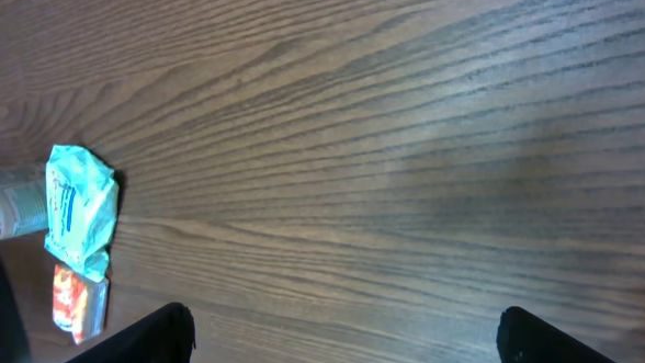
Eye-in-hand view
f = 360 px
Prompt: The small orange packet at (x=79, y=293) doesn't move. Which direction in the frame, up or down, does the teal wipes packet at (x=81, y=184) have to travel to reach it?
Response: down

Prompt: Tell me: left or right, which way does the teal wipes packet at (x=81, y=184) have to move in this photo to be in line with the gripper?
Response: right

Prompt: which way should the gripper go, right or left, to line up with the small orange packet at (x=79, y=293)?
Response: left

